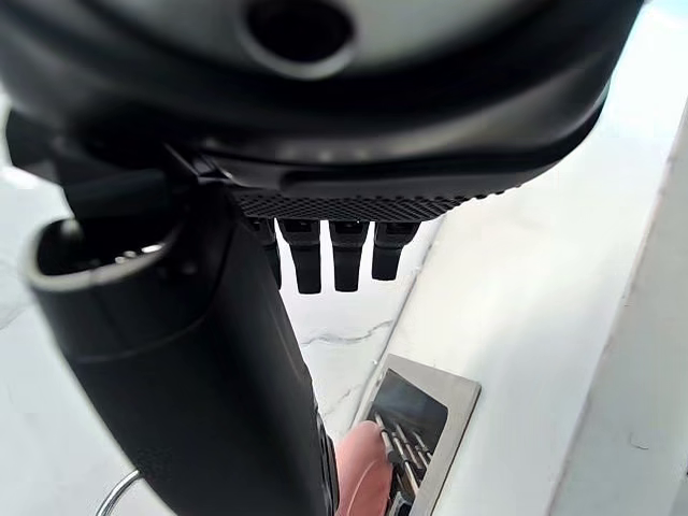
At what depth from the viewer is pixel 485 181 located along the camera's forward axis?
6.1 cm

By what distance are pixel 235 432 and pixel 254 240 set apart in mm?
37

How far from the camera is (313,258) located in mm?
157

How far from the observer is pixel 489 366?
0.686 ft

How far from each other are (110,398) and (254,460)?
30 millimetres

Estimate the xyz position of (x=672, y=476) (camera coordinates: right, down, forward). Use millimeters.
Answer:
(108, 68, 102)

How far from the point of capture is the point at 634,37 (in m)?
0.193

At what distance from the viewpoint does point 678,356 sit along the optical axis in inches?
4.29

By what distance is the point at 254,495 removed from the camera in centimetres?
7.1

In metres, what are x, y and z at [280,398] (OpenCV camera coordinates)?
(-0.013, 0.028, 0.069)

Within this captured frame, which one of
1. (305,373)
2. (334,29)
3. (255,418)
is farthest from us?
(305,373)

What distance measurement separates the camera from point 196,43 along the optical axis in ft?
0.133

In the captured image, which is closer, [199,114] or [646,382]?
[199,114]

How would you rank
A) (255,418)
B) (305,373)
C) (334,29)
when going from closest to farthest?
(334,29) < (255,418) < (305,373)

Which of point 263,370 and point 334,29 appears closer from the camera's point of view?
point 334,29

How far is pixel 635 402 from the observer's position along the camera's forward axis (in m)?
0.109

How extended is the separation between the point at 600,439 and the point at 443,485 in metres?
0.114

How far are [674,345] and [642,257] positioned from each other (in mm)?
32

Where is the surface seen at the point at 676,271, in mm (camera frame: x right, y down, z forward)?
(118, 1, 113)

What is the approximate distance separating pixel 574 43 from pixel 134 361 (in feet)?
0.252

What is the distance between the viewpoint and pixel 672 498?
0.333 ft

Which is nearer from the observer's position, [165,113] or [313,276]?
[165,113]
